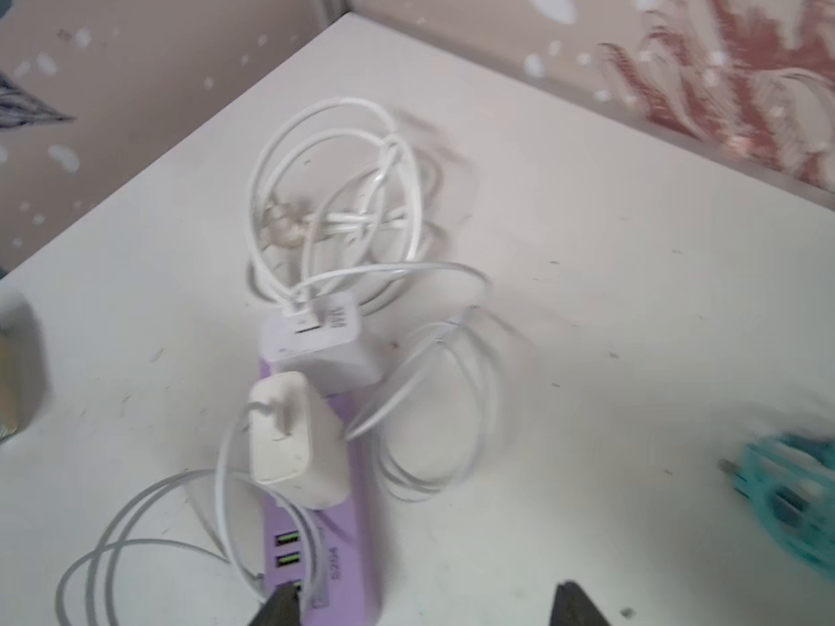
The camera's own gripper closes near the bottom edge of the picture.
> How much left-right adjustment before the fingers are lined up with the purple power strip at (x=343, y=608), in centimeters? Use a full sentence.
The lateral move that lines the hand up with the purple power strip at (x=343, y=608) is 4.1 centimeters left.
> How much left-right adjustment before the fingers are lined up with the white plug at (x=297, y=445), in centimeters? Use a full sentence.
The lateral move that lines the hand up with the white plug at (x=297, y=445) is 5.6 centimeters left.
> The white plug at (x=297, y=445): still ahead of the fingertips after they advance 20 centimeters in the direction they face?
no
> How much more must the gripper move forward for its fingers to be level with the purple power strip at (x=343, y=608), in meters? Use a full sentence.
The forward offset of the purple power strip at (x=343, y=608) from the gripper's fingertips along the gripper's pointing direction is 0.077 meters.
